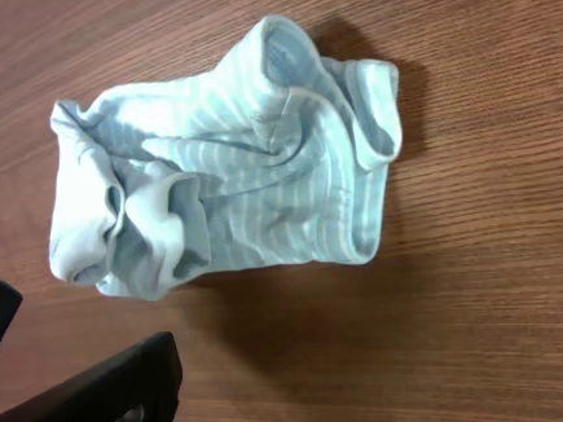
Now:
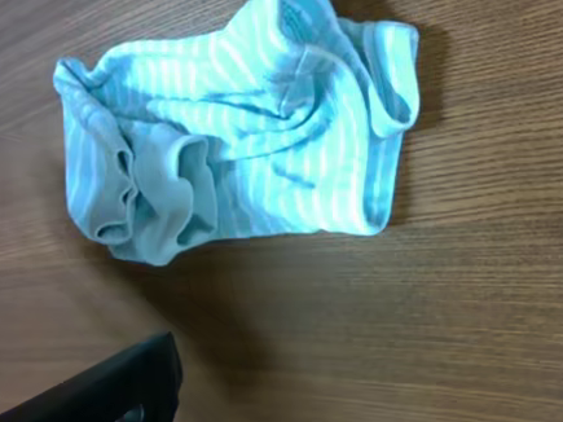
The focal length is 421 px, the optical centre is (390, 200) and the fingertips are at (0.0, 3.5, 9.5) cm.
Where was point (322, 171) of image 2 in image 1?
[311, 203]
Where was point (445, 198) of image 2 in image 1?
[433, 225]
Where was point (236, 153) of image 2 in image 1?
[227, 188]
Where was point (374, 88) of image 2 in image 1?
[358, 123]
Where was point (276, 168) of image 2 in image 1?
[267, 202]
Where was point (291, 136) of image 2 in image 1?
[281, 171]
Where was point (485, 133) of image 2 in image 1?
[467, 161]
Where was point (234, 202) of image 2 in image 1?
[228, 236]
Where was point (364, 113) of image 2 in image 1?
[349, 147]
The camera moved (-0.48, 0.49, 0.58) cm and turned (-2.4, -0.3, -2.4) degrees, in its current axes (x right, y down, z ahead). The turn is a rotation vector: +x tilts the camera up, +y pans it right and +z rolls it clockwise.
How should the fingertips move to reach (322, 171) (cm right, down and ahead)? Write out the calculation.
Match in image 1: (311, 203)
Lens distortion: small
With the camera's turn undone = (311, 203) rotated by (2.4, 0.3, 2.4) degrees = (314, 182)
Parallax in y = 182 - 171 = 11 px
Pixels from centre = 182 - 200 = -18 px
Depth = (focal length * move down - pixels from centre * move ahead) / parallax = (421 * 0.49 - (-18) * 0.58) / 11 = (206.29 - (-10.44)) / 11 = 216.73 / 11 = 19.7 cm
Right of the camera = (x - centre x) * depth / focal length = (322 - 390) * 19.7 / 421 = -3.2 cm
Down from the camera = (y - centre y) * depth / focal length = (171 - 200) * 19.7 / 421 = -1.4 cm
Offset = (right, down, depth) - fingertips = (-3.2, -1.4, 19.7) - (0.0, 3.5, 9.5) = (-3.2, -4.9, 10.2) cm
Between the fingers? no
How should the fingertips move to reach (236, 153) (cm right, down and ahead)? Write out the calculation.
Match in image 1: (227, 188)
Lens distortion: small, but there's too little parallax to triangulate reliably
Depth: about 20.6 cm
Right of the camera = (x - centre x) * depth / focal length = (236 - 390) * 20.6 / 421 = -7.5 cm
Down from the camera = (y - centre y) * depth / focal length = (153 - 200) * 20.6 / 421 = -2.3 cm
Offset = (right, down, depth) - fingertips = (-7.5, -2.3, 20.6) - (0.0, 3.5, 9.5) = (-7.5, -5.8, 11.1) cm
Between the fingers? no
